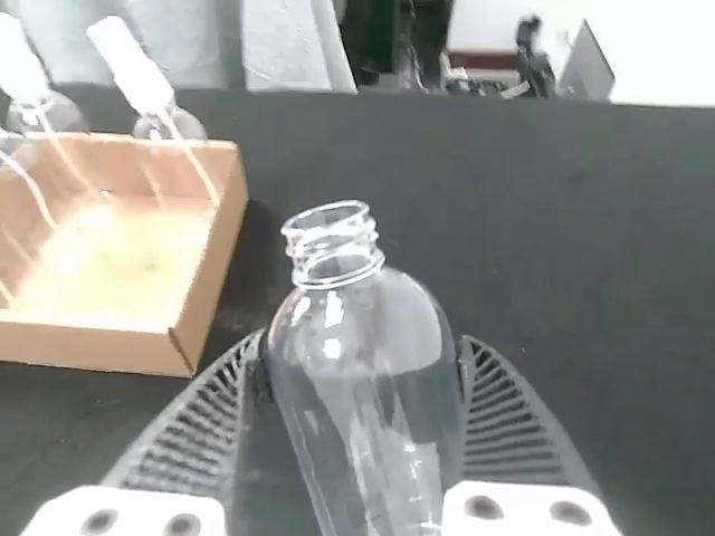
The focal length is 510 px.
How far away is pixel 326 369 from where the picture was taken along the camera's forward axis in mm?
111

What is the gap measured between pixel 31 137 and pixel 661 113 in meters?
0.471

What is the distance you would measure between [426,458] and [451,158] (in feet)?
1.034

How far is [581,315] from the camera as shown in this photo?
1.007ft

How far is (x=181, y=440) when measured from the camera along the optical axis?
94 millimetres

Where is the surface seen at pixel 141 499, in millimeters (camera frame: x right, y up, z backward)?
(-32, -36, -78)

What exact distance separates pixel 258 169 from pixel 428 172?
13.3 cm

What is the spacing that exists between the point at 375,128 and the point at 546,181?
143mm

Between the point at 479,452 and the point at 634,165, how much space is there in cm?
36.6

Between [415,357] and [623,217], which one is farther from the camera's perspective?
[623,217]

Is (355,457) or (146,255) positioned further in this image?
(146,255)

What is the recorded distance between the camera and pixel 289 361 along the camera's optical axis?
11.5 cm

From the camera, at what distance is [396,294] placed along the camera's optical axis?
113 millimetres

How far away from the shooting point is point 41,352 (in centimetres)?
28.8

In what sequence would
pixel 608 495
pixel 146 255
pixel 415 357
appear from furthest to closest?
pixel 146 255 > pixel 608 495 > pixel 415 357

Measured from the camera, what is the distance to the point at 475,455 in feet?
0.304

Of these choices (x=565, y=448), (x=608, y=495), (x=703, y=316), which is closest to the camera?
(x=565, y=448)

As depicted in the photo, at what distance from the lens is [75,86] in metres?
0.475

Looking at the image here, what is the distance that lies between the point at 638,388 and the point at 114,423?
0.286 metres

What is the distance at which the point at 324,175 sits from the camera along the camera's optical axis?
39.2 centimetres

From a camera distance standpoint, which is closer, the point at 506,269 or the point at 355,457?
the point at 355,457

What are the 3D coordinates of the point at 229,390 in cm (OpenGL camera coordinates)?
(-2.6, -2.8, -10.9)

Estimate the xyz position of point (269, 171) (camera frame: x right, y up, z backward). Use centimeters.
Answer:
(-6.4, 7.2, -39.7)
